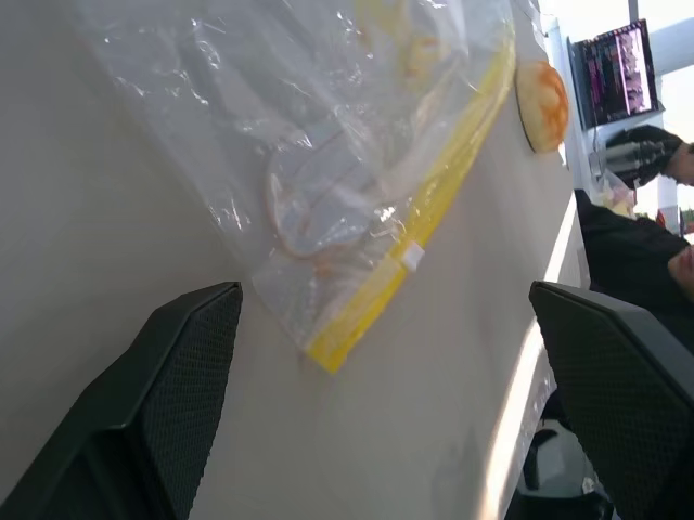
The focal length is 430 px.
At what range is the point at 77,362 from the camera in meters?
0.077

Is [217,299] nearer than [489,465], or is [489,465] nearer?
[217,299]

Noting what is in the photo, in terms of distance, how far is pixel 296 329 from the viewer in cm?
11.7

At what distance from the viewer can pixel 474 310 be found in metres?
0.239

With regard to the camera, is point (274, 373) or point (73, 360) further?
point (274, 373)

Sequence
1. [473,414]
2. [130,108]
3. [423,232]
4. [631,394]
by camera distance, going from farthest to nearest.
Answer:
1. [473,414]
2. [423,232]
3. [130,108]
4. [631,394]

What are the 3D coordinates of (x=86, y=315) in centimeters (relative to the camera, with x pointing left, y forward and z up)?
(4.8, 7.9, -1.0)

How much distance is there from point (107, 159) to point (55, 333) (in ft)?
0.114

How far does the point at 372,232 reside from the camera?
144 mm

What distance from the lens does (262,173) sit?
113 millimetres

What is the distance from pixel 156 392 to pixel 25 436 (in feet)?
0.092

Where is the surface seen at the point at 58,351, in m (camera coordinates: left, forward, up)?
(0.050, 0.075, -0.016)

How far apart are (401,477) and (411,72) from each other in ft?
0.532

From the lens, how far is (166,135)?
0.305 feet

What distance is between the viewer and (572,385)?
0.267 feet

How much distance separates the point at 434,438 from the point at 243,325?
115 mm

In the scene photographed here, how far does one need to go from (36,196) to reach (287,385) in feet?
0.231

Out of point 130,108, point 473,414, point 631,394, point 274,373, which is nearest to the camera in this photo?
point 631,394

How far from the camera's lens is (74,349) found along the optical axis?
0.076 metres

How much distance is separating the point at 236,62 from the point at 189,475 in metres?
0.094

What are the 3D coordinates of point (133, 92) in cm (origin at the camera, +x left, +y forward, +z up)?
(4.4, 8.9, 3.6)

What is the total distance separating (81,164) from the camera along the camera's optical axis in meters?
0.082
